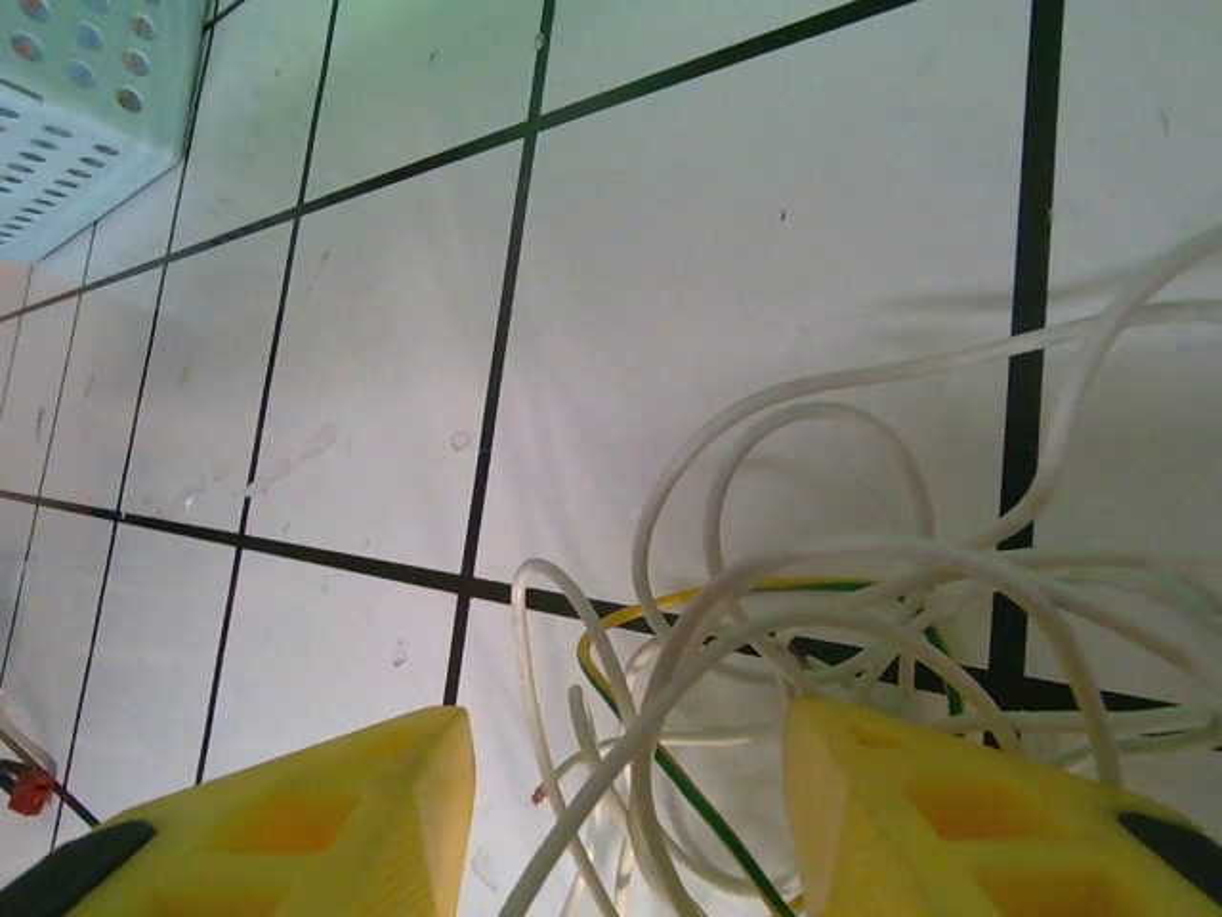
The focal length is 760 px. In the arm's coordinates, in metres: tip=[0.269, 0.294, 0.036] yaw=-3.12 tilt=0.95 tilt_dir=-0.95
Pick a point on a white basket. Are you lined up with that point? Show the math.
White basket: at (96, 71)
Going straight down, the gripper lands at: (731, 732)
Error right in the picture ≈ -0.217 m
Error up in the picture ≈ 0.221 m
Picture right, in the arm's axes = (cos(yaw), sin(yaw)) = (cos(-3.12), sin(-3.12)) = (-1.000, -0.022)
Picture up, in the arm's axes = (-sin(yaw), cos(yaw)) = (0.022, -1.000)
Move = error right · picture right + error up · picture up = -0.217 · (-1.000, -0.022) + 0.221 · (0.022, -1.000) = (0.222, -0.216) m
Target = tip + move = (0.269, 0.294) + (0.222, -0.216) = (0.491, 0.078) m
Distance to move = √(0.222² + (-0.216)²) = 0.310 m
Lined up (within 0.02 m)? 0.310 ≥ 0.02, so no
